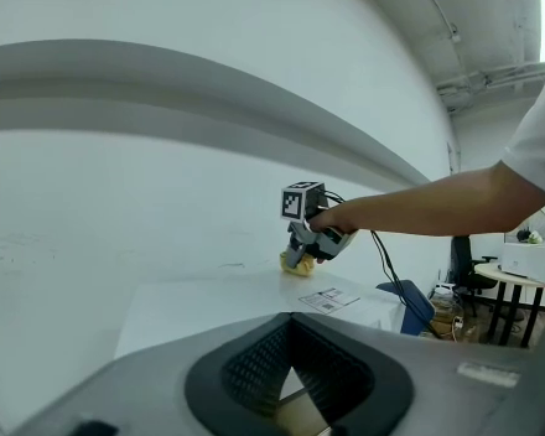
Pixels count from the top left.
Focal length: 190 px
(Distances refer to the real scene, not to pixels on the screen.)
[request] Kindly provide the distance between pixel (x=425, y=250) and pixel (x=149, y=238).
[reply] 85.5 in
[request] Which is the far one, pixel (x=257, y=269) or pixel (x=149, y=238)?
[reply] Pixel (x=257, y=269)
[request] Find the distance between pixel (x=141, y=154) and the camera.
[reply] 17.2 in
